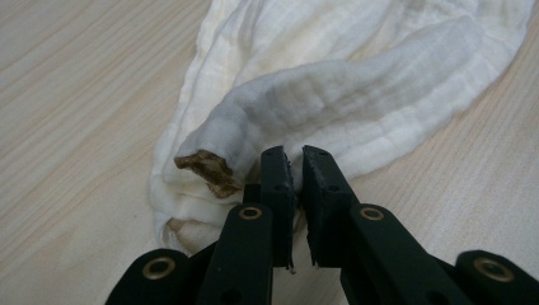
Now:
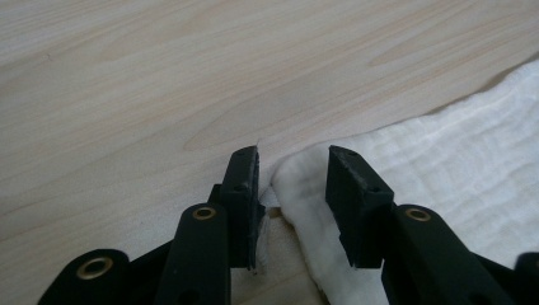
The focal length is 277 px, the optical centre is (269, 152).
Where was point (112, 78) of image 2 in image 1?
out of view
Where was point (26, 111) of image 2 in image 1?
out of view
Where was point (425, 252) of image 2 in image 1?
on the gripper
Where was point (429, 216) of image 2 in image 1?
on the gripper
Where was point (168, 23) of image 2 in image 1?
out of view
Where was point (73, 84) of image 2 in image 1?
out of view
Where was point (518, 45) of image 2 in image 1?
out of view
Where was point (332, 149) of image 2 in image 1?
on the gripper
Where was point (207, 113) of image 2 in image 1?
out of view
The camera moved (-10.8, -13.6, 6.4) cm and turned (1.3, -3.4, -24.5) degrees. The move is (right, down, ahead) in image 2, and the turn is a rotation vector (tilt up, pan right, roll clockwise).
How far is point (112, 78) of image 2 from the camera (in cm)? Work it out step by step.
Same point in image 1: out of view, so can't triangulate
Estimated depth ≈ 13.6 cm
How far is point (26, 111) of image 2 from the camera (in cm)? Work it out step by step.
Same point in image 1: out of view, so can't triangulate
Estimated depth ≈ 12.8 cm
